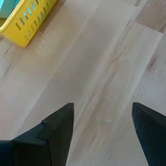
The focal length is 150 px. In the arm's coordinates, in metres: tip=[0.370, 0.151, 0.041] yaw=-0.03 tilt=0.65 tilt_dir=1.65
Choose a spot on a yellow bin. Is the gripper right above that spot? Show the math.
Yellow bin: at (24, 25)
Spot straight below the gripper: (105, 116)
Offset right in the picture ≈ -0.084 m
Offset up in the picture ≈ 0.095 m
Picture right, in the arm's axes = (cos(yaw), sin(yaw)) = (cos(-0.03), sin(-0.03)) = (1.000, -0.030)
Picture up, in the arm's axes = (-sin(yaw), cos(yaw)) = (0.030, 1.000)
Move = offset right * picture right + offset up * picture up = -0.084 * (1.000, -0.030) + 0.095 * (0.030, 1.000) = (-0.081, 0.098) m
New position = tip + move = (0.370, 0.151) + (-0.081, 0.098) = (0.289, 0.249) m
Distance to move = sqrt((-0.081)^2 + 0.098^2) = 0.127 m
Lined up (within 0.02 m)? 0.127 >= 0.02, so no
